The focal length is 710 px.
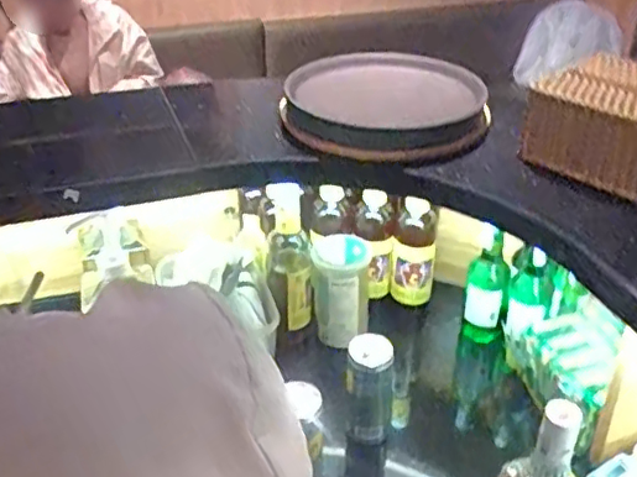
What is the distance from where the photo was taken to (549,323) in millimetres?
1035

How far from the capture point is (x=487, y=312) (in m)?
1.059

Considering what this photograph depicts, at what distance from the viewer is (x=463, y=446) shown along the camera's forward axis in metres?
1.197

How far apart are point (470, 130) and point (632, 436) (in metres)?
0.427

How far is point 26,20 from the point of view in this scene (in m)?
2.483

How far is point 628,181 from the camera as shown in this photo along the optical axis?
2.624ft

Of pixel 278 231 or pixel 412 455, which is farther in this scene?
pixel 412 455

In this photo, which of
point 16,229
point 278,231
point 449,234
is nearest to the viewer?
point 16,229

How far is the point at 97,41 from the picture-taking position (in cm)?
219.7

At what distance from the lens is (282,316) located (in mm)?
1050

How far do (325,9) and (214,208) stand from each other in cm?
186.2

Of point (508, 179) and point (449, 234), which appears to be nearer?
point (508, 179)

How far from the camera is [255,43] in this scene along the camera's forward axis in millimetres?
2771

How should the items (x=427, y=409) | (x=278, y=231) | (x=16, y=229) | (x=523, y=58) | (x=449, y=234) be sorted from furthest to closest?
1. (x=523, y=58)
2. (x=427, y=409)
3. (x=449, y=234)
4. (x=278, y=231)
5. (x=16, y=229)

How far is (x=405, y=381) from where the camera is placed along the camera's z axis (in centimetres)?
123.1

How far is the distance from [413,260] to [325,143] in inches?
10.31

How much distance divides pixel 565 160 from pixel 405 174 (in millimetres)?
196

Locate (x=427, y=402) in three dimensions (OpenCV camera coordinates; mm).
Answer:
(190, 286, 1240)

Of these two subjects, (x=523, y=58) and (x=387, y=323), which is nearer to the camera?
(x=387, y=323)

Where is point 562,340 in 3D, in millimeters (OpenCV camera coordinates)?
(337, 141, 979)

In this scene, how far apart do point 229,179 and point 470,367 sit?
548 millimetres

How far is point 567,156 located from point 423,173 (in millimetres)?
173

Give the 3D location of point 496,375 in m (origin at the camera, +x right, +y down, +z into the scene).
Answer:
(0.285, 0.218, 1.134)
